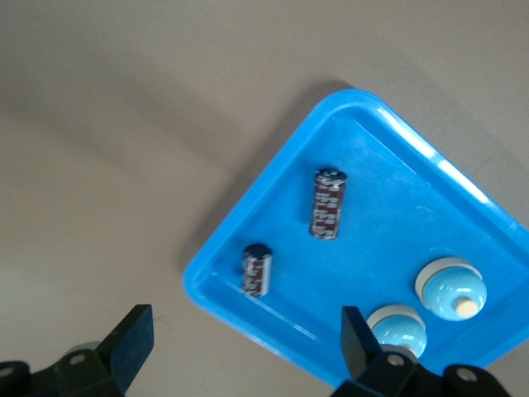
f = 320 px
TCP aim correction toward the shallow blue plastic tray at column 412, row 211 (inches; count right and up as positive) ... (6.0, 1.6)
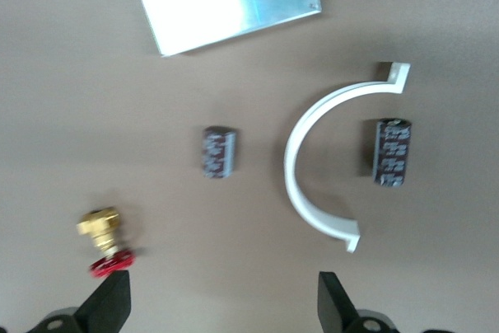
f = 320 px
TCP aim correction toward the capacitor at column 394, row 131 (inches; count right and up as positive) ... (5.8, 3.3)
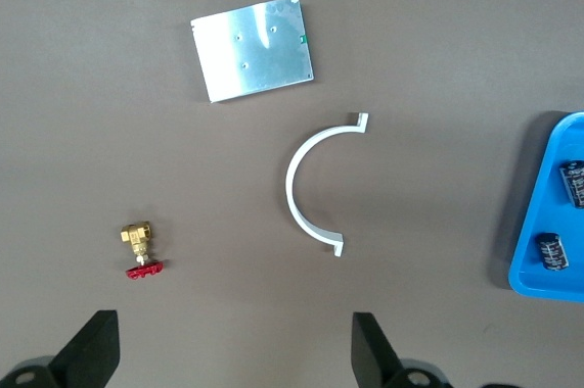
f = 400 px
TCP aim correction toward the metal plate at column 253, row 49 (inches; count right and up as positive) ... (0.1, 7.7)
